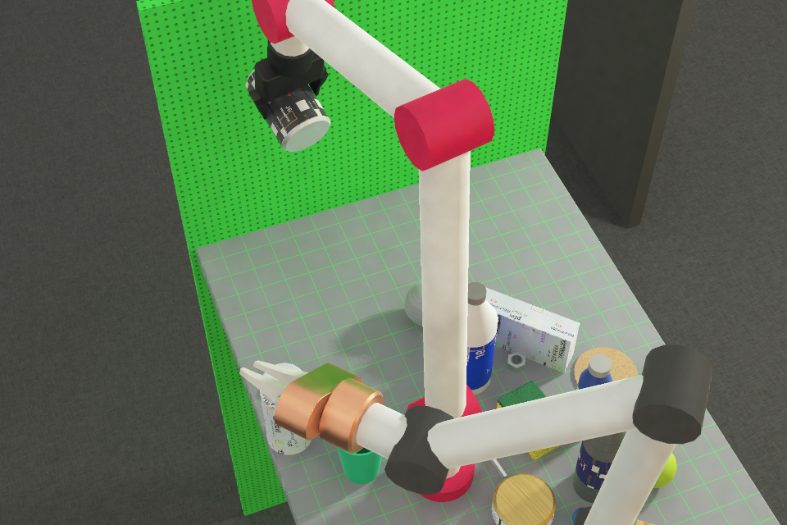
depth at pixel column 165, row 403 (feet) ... 9.4
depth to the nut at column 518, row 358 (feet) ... 5.9
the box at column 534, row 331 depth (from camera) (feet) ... 5.8
